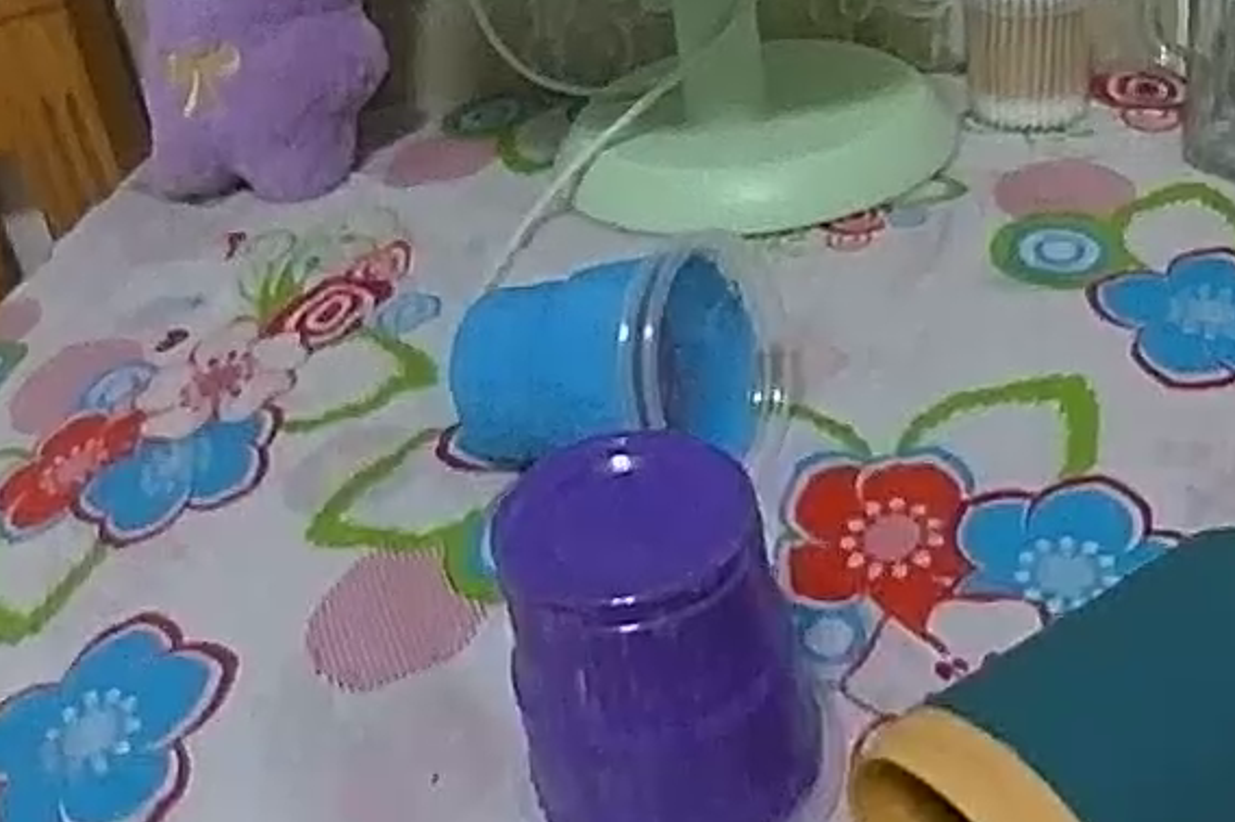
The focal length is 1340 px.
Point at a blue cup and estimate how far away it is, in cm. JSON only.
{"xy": [605, 359], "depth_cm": 34.9}
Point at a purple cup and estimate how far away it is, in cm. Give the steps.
Pixel: (653, 653)
Opposite edges: (511, 679), (795, 625)
Size in pixels = √((795 − 511)² + (679 − 625)²) = 289 px
Physical size ≈ 5.9 cm
Depth = focal length × physical size ÷ size in pixels = 1340 × 5.9 ÷ 289 = 27.4 cm
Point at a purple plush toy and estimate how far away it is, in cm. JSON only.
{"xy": [246, 7], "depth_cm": 54.9}
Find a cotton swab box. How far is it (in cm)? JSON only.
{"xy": [1029, 40], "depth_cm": 54.2}
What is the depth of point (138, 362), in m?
0.50
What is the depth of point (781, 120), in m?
0.54
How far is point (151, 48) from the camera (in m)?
0.57
